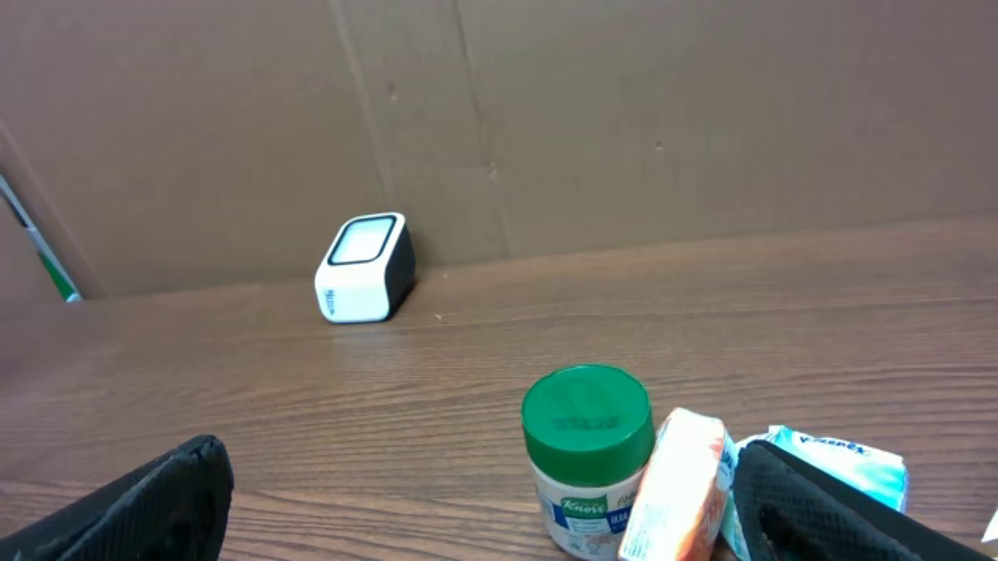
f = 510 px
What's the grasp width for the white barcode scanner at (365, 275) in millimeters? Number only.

110

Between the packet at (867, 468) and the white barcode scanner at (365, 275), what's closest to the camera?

packet

